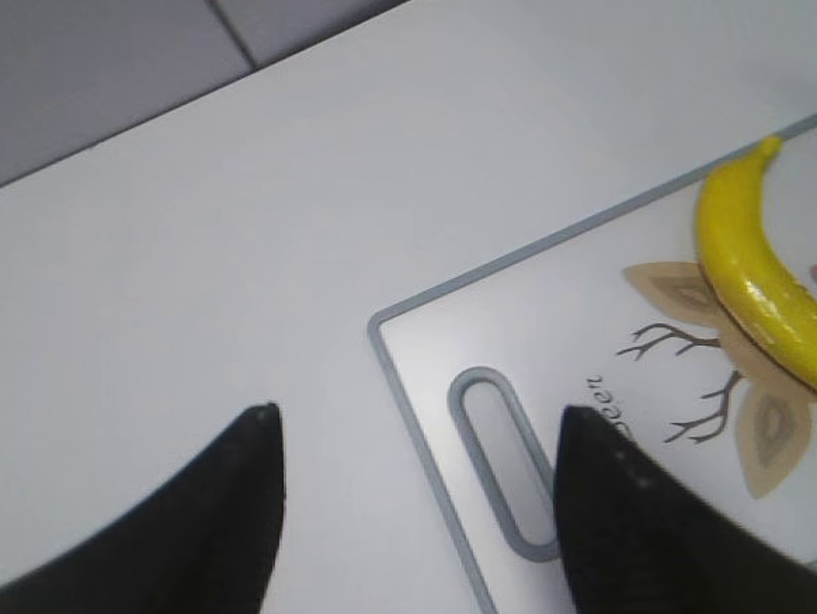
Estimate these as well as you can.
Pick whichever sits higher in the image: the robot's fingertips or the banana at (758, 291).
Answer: the banana at (758, 291)
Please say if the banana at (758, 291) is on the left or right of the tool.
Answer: right
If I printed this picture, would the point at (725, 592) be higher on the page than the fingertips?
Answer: no
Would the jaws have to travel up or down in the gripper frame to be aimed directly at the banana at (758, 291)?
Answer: down
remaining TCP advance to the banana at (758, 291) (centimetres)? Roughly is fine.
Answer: ~24cm
